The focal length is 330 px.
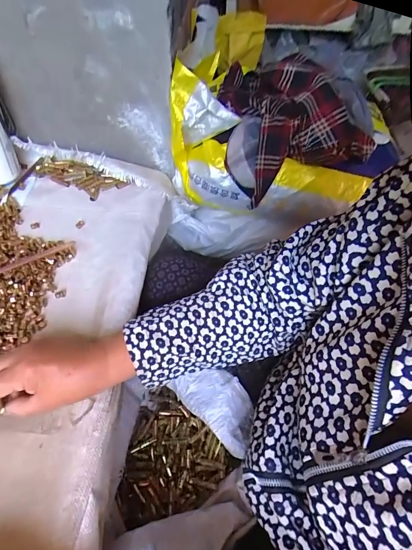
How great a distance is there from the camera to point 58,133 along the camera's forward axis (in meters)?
0.57

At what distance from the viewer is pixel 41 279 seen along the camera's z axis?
449mm

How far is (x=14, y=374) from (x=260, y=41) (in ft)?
7.23

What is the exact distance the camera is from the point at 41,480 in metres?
0.32

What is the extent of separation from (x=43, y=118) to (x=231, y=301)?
0.45 metres

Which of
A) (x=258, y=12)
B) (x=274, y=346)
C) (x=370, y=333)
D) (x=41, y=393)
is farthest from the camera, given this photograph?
(x=258, y=12)

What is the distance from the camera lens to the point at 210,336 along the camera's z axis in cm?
36.2

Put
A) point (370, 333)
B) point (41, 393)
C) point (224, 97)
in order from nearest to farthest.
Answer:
point (370, 333)
point (41, 393)
point (224, 97)

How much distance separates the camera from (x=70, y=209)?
0.55 meters

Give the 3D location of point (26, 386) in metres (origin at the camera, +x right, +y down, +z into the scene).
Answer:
(-0.169, 0.105, 0.310)

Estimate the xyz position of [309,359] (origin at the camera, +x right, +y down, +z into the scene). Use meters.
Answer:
(0.098, 0.080, 0.311)

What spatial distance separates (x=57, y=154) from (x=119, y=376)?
42.4 cm

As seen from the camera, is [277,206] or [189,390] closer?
[189,390]

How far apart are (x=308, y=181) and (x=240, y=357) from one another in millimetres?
352

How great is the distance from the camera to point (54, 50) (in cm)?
47.2

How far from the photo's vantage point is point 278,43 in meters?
1.97

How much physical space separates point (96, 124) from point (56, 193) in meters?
0.14

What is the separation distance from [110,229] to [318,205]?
14.46 inches

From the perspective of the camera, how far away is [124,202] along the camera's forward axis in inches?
21.67

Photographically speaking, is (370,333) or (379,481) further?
(370,333)

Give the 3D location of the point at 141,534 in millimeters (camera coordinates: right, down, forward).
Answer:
(-78, 311, 395)

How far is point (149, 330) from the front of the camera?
1.159 ft
